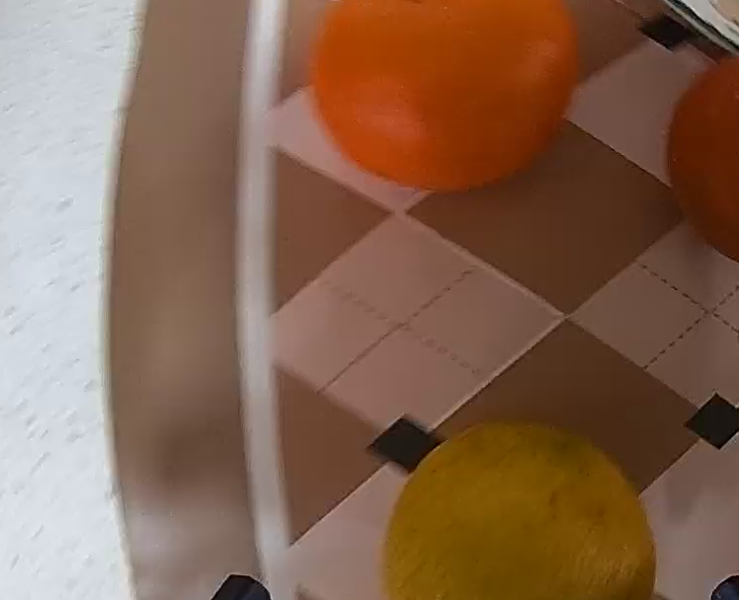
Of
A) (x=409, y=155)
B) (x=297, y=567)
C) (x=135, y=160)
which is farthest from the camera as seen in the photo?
(x=135, y=160)

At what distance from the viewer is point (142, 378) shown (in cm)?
16.2

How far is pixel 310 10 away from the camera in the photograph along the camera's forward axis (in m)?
0.17

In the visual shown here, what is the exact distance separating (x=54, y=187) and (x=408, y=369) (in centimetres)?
12.9

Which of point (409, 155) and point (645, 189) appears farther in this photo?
point (645, 189)

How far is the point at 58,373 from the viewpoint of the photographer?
0.548 feet

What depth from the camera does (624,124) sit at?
15.6cm

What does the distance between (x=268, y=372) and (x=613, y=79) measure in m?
0.13

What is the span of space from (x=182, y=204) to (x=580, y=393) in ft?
0.40

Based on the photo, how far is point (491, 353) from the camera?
15.1 cm

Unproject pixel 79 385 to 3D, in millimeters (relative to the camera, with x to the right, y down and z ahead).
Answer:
(-87, 21, 165)

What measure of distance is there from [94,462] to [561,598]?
0.13 m

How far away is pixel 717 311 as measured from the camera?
0.14 meters

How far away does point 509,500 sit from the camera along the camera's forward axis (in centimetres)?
10.4

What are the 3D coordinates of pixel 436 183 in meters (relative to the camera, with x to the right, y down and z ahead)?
(0.014, -0.027, 0.135)

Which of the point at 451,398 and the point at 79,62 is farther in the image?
the point at 79,62

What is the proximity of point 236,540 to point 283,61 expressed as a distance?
137 mm

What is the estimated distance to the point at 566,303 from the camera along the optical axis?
15.0 cm

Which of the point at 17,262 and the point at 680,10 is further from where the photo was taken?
the point at 17,262

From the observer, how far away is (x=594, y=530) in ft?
0.33

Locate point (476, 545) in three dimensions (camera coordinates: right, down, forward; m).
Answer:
(0.019, 0.044, 0.102)

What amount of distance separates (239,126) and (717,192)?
0.420 ft

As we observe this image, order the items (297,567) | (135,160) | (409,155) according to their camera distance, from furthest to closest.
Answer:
(135,160), (297,567), (409,155)
